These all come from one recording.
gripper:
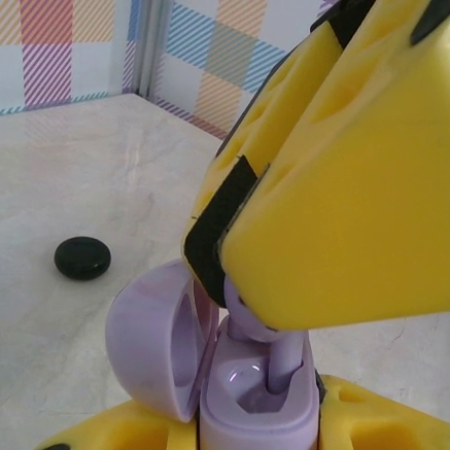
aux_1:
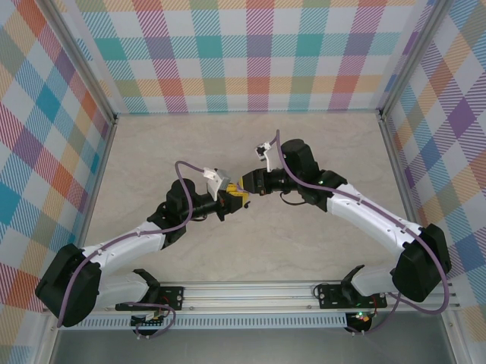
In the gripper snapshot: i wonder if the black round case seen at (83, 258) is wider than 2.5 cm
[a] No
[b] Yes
b
